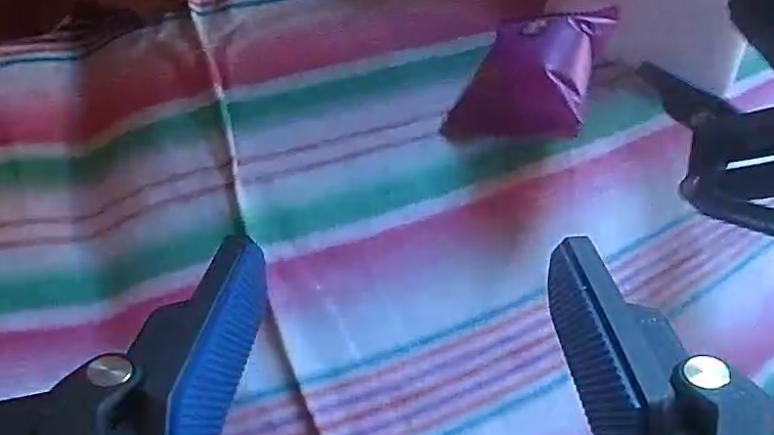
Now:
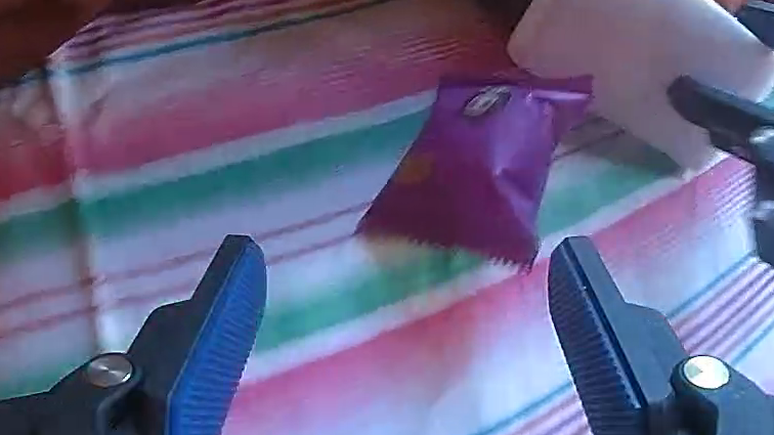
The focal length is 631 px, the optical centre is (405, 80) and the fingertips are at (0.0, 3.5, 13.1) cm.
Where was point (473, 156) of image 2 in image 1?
[532, 62]
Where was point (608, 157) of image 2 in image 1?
[626, 89]
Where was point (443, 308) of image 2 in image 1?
[512, 187]
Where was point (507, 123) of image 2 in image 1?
[556, 37]
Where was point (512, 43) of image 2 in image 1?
out of view
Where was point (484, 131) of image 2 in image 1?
[538, 44]
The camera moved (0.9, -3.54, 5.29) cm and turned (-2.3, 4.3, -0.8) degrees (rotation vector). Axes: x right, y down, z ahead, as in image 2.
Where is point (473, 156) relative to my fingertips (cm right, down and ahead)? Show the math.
Match in image 1: (532, 62)
Lens distortion: small
With the camera's turn undone = (532, 62) rotated by (2.3, -4.3, 0.8) degrees = (484, 38)
Parallax in y = 38 - 156 = -118 px
Pixels from centre = 38 - 80 = -42 px
Depth = (focal length * move down - pixels from centre * move ahead) / parallax = (631 * (-3.54) - (-42) * 5.29) / (-118) = (-2233.74 - (-222.18)) / (-118) = -2011.56 / (-118) = 17.0 cm
Right of the camera = (x - centre x) * depth / focal length = (473 - 405) * 17.0 / 631 = 1.8 cm
Down from the camera = (y - centre y) * depth / focal length = (156 - 80) * 17.0 / 631 = 2.0 cm
Offset = (right, down, depth) - fingertips = (1.8, 2.0, 17.0) - (0.0, 3.5, 13.1) = (1.8, -1.5, 3.9) cm
Is that point where the fingertips would close? no
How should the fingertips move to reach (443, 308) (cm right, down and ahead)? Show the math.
Match in image 1: (512, 187)
Lens distortion: small
With the camera's turn undone = (512, 187) rotated by (2.3, -4.3, 0.8) degrees = (462, 161)
Parallax in y = 161 - 308 = -147 px
Pixels from centre = 161 - 80 = 81 px
Depth = (focal length * move down - pixels from centre * move ahead) / parallax = (631 * (-3.54) - 81 * 5.29) / (-147) = (-2233.74 - 428.49) / (-147) = -2662.23 / (-147) = 18.1 cm
Right of the camera: about 1.1 cm
Down from the camera: about 6.9 cm
Offset = (right, down, depth) - fingertips = (1.1, 6.9, 18.1) - (0.0, 3.5, 13.1) = (1.1, 3.4, 5.0) cm
Is that point where the fingertips would close? no
